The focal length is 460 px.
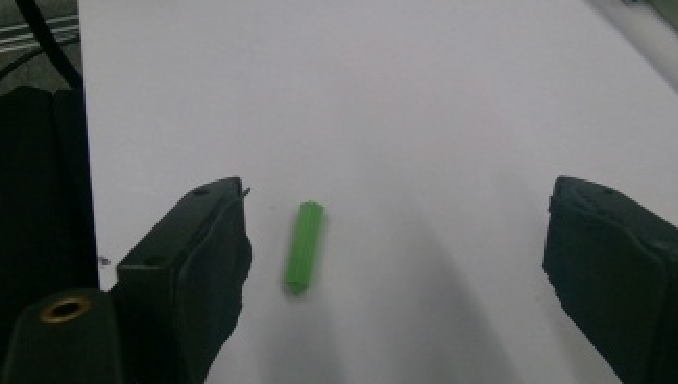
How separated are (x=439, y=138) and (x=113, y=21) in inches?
5.23

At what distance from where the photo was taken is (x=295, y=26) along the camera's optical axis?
17.5 cm

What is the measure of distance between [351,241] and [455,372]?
1.72 inches

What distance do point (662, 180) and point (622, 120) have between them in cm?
2.5

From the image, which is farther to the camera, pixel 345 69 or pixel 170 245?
pixel 345 69

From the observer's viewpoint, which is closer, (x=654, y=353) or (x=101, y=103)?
(x=654, y=353)

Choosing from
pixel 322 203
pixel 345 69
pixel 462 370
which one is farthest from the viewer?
pixel 345 69

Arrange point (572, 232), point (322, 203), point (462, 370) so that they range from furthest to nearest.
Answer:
point (322, 203), point (462, 370), point (572, 232)

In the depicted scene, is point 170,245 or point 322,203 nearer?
point 170,245

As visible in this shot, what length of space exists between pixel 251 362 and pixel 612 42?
0.573ft

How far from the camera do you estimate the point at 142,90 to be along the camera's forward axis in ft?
0.52

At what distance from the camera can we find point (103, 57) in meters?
0.17

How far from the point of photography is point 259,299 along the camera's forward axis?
122mm

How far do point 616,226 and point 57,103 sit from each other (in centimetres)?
28.4

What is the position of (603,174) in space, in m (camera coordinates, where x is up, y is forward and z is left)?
(0.006, 0.142, -0.085)

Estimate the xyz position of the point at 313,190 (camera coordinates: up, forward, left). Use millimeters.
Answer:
(0, 139, 7)

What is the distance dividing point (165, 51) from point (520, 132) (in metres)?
0.13

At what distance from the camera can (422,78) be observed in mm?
162

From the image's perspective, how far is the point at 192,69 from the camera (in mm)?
164

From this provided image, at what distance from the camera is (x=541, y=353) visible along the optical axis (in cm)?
11.6

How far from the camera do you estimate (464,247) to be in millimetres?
130

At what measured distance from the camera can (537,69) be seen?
165mm

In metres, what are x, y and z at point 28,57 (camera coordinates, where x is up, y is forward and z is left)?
(0.317, 1.076, 0.729)
